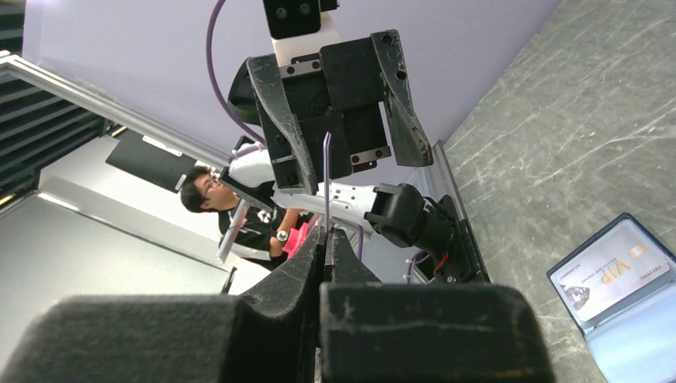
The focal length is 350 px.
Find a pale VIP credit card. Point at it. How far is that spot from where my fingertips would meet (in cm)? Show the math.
Where the fingertips would meet: pixel (330, 233), depth ≈ 14.9 cm
Pale VIP credit card: pixel (622, 262), depth ≈ 31.1 cm
Forward = object depth − fingertip depth = 31.1 − 14.9 = 16.2 cm
Right of the fingertips ≈ 25.9 cm
Down from the fingertips ≈ 4.8 cm
Straight-line distance = √(forward² + right² + down²) = √(16.2² + 25.9² + 4.8²) = 30.9 cm
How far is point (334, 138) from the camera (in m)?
0.269
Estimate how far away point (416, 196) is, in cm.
54.1
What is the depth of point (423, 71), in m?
0.715
